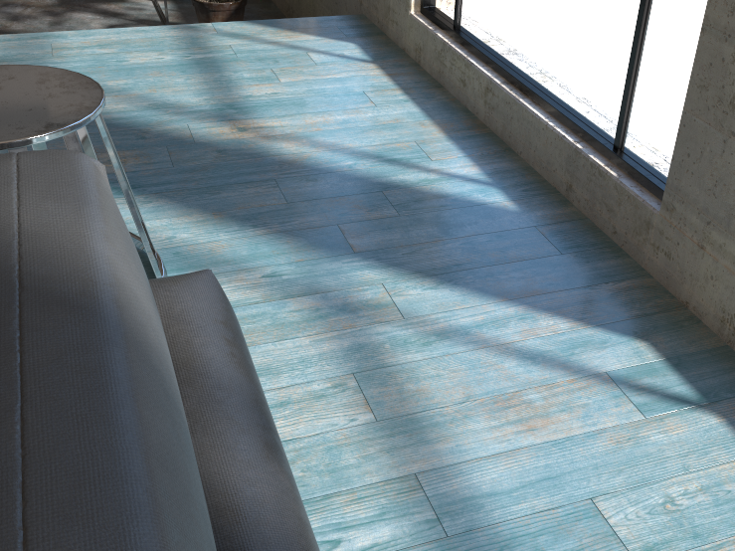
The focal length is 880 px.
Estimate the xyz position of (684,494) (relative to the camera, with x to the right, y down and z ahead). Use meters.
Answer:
(0.59, 0.41, 1.60)

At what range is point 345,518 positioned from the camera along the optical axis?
1.55m

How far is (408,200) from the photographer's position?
2.58 m

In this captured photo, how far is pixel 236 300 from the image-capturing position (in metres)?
2.12

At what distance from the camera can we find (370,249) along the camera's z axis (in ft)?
7.67

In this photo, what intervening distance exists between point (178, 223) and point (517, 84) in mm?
1216

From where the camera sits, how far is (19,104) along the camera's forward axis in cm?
185

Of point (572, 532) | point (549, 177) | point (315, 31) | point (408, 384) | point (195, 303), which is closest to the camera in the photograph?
point (195, 303)

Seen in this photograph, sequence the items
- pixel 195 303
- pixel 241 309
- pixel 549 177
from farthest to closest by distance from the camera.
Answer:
pixel 549 177 → pixel 241 309 → pixel 195 303

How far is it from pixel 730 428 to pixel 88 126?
220cm

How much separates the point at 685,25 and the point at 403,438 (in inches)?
47.7

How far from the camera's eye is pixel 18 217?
3.35 ft

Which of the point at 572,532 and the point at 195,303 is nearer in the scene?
the point at 195,303

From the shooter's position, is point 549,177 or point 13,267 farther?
point 549,177

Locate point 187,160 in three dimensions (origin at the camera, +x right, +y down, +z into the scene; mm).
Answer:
(-554, -354, 2769)

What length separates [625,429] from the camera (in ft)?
5.74

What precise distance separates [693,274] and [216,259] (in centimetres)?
119

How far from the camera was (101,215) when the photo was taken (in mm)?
1065

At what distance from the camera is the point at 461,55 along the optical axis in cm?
319

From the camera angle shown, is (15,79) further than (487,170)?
No

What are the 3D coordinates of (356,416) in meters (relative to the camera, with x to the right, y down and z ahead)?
(-0.02, 0.28, 1.77)

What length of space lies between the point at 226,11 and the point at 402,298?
335cm

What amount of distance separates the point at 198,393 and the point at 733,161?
4.25ft
